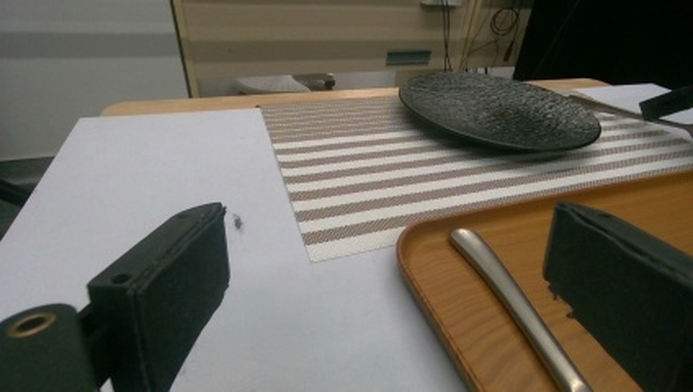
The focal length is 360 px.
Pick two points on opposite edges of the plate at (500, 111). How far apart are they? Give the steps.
Actual span ≈ 19.9 cm
Edges: (399, 92), (599, 132)
Span in the image = √((599 − 399)² + (132 − 92)²) = 204 px
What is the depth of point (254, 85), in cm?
188.2
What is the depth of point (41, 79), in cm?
111.6
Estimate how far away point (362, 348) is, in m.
0.166
